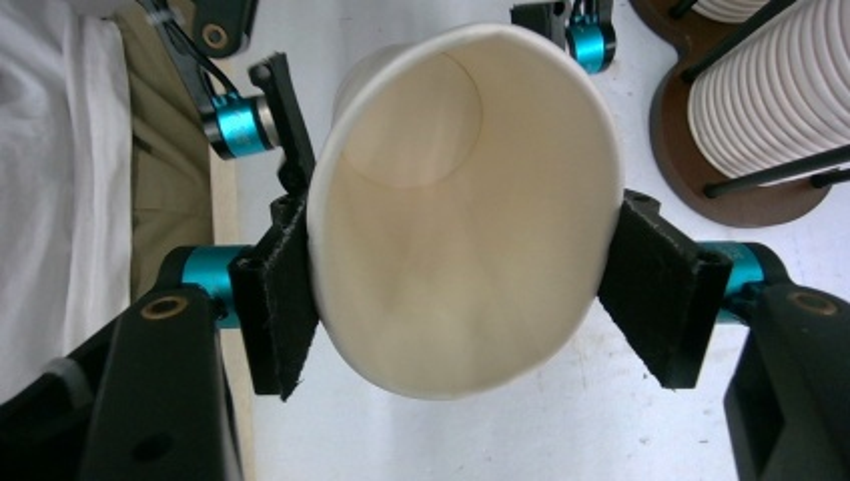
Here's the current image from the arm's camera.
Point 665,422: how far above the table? It's 0.000 m up.
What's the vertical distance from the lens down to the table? It's 0.222 m up.
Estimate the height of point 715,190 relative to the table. It's 0.018 m up.
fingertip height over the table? I'd estimate 0.111 m.
